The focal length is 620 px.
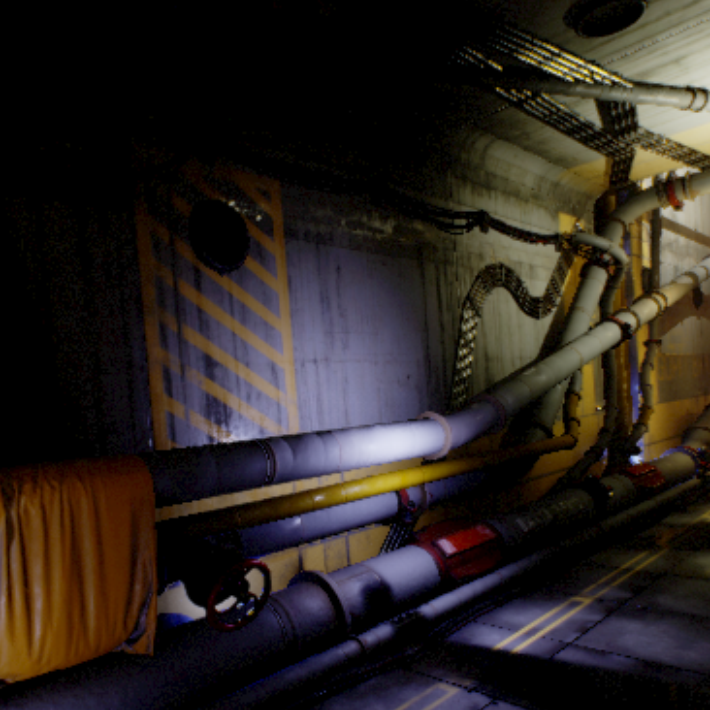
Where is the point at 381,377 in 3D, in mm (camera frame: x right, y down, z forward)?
(364, 371, 9256)

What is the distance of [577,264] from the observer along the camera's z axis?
14721 mm

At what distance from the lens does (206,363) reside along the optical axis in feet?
23.0

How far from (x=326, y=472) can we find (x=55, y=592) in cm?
306

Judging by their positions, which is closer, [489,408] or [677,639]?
[677,639]

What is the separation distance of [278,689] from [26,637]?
7.15ft

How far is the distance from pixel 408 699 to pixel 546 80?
8.24 metres

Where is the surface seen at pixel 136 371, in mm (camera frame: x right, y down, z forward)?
(-2289, 192, 6361)

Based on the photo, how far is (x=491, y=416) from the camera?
9.10m

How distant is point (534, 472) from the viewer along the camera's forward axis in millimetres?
12440

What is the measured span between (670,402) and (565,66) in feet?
42.0

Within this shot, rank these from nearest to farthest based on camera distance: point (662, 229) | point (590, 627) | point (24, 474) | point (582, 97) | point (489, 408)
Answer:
point (24, 474), point (590, 627), point (489, 408), point (582, 97), point (662, 229)

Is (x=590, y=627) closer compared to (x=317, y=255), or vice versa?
(x=590, y=627)

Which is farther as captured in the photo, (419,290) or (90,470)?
(419,290)

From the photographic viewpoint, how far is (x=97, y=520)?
461cm

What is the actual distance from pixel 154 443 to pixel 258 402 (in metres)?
1.50

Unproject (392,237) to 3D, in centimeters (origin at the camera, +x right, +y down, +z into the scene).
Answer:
(54, -174, 980)

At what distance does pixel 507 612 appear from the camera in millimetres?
7476

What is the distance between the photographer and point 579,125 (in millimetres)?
11200

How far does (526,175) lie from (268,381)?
8.03m

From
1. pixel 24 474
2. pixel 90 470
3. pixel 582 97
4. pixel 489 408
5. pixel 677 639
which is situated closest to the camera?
pixel 24 474

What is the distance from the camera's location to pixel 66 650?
4.40 metres

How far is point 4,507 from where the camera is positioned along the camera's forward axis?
4.07 metres
